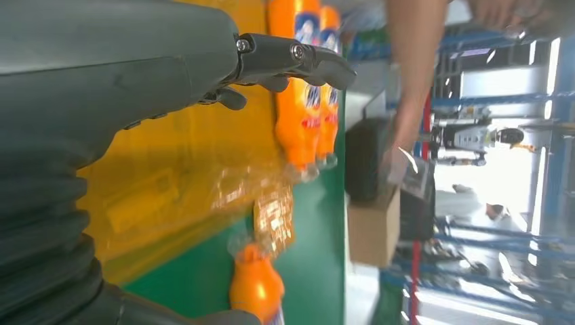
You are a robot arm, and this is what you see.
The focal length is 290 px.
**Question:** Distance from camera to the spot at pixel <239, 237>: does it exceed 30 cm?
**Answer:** Yes.

